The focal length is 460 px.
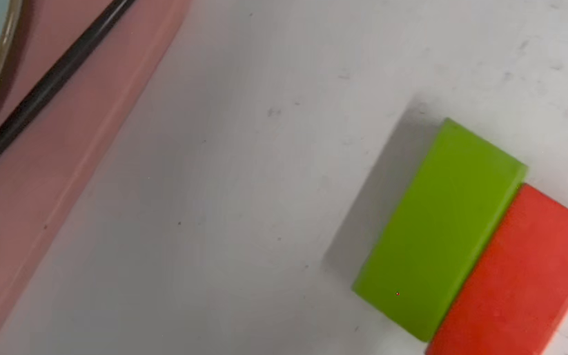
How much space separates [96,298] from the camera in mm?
236

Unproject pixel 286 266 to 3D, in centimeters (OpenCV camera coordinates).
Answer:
(0.3, 3.4, 19.3)

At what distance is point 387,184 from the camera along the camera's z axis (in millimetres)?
174

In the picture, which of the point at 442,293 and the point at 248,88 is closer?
the point at 442,293

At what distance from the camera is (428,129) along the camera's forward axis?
16.7 cm

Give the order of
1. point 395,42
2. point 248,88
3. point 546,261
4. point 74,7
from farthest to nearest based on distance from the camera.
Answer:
point 74,7 → point 248,88 → point 395,42 → point 546,261

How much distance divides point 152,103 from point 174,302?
0.08m

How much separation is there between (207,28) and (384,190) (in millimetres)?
101

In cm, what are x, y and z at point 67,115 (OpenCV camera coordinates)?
(-9.2, -2.6, 24.1)

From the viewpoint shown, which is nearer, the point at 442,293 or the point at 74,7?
the point at 442,293

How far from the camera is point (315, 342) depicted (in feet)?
0.61

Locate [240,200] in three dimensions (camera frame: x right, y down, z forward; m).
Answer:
(-0.016, 0.009, 0.203)

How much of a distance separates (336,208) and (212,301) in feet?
0.22

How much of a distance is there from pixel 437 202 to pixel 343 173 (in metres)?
0.05

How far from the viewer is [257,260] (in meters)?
0.20

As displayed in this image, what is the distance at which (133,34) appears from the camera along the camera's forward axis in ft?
0.74

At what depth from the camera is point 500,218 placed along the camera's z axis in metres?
0.13

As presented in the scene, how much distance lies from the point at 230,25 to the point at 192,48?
20mm

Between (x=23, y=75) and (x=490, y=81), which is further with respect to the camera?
(x=23, y=75)

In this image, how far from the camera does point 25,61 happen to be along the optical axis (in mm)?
253

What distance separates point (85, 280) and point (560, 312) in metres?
0.20

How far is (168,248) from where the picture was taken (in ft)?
0.72

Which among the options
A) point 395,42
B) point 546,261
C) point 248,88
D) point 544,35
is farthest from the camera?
point 248,88
